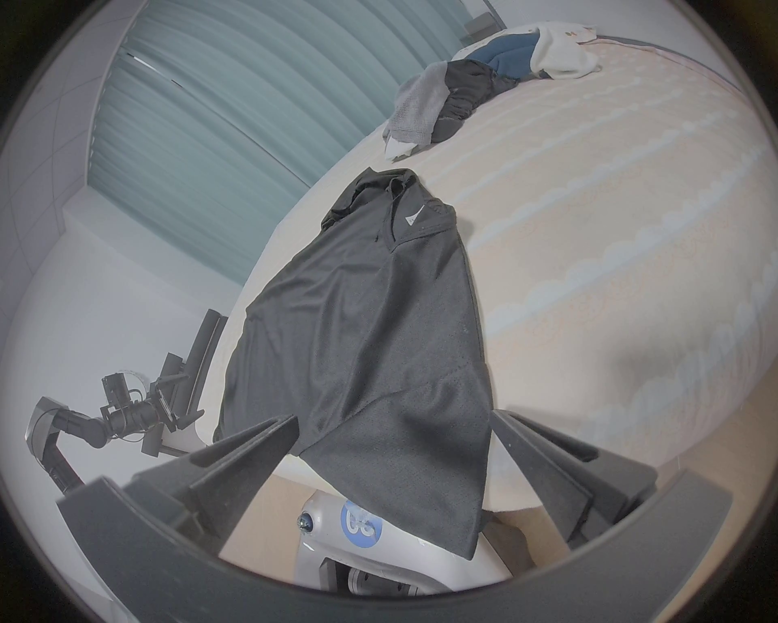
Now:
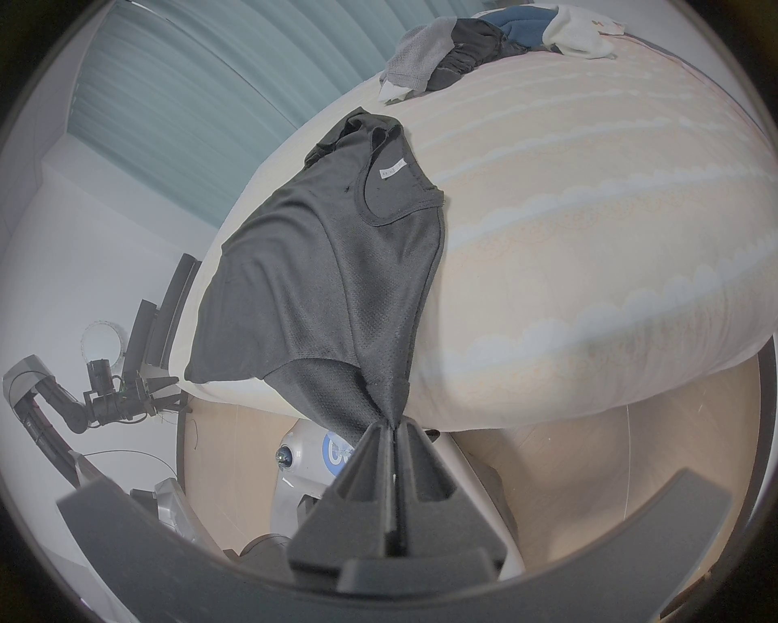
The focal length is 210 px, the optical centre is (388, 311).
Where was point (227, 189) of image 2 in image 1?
[248, 248]
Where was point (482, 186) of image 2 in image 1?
[517, 254]
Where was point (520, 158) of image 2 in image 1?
[550, 215]
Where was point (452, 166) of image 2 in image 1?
[479, 231]
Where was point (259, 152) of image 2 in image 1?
[276, 212]
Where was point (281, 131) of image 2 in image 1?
[294, 191]
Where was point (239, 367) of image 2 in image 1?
hidden
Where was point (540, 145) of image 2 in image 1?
[567, 195]
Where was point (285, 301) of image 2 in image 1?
[318, 386]
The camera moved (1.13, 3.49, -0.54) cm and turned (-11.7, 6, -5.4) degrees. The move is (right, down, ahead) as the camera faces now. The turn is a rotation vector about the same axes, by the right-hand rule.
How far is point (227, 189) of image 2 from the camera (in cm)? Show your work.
In image 1: (248, 248)
Lens distortion: too large to triangulate
Depth by eye ≈ 158.0 cm
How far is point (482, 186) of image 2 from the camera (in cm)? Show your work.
In image 1: (517, 254)
Lens distortion: too large to triangulate
Depth by eye ≈ 13.5 cm
